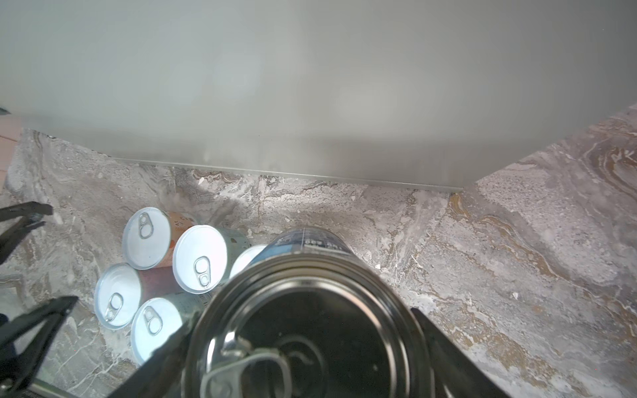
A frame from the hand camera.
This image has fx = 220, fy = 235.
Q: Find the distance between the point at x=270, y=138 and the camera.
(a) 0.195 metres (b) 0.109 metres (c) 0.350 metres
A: a
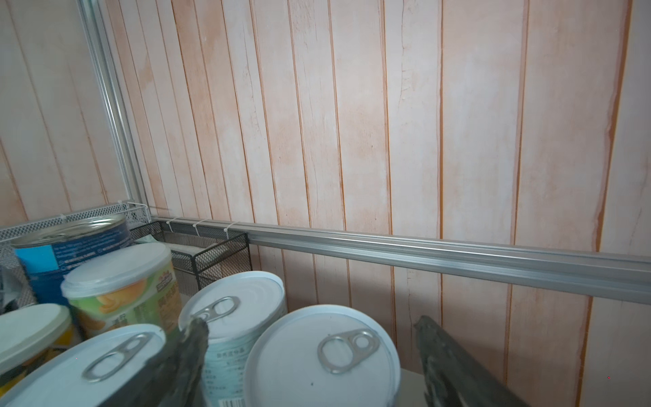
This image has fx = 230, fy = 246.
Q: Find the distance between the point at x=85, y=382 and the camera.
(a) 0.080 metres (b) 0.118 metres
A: b
